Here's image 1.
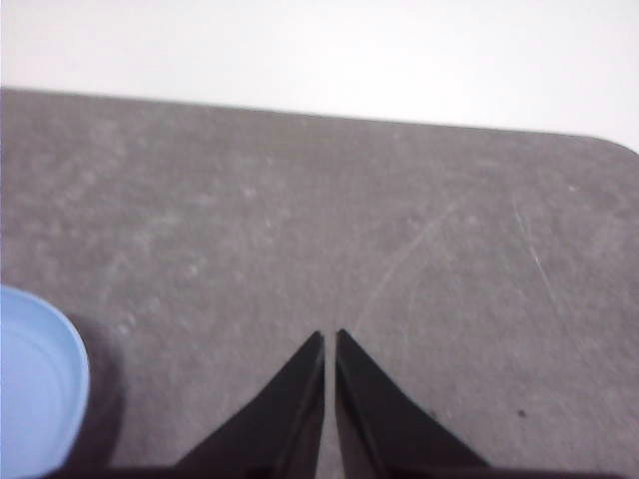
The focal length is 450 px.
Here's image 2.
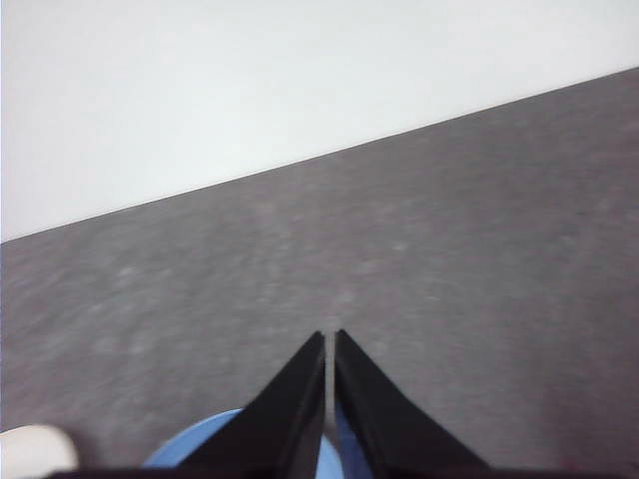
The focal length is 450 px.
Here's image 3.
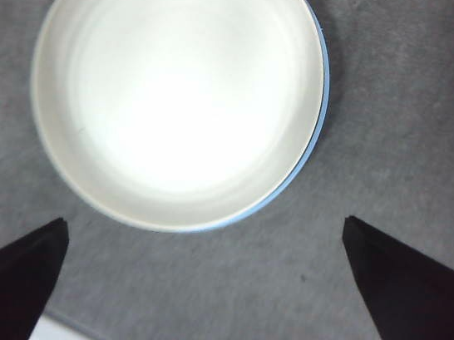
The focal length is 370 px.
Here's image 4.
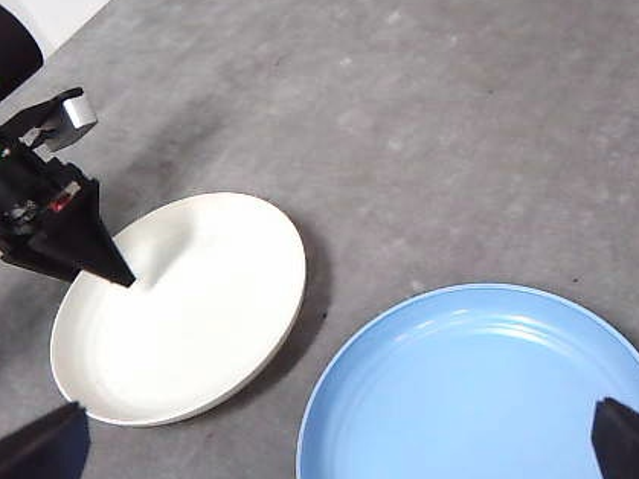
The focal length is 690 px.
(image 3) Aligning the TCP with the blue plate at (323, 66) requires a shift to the right.
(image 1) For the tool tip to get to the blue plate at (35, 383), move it 159 mm to the left, 90 mm down and 96 mm forward.
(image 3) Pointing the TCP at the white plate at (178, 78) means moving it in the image up.
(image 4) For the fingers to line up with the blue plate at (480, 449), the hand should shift 78 mm to the right.
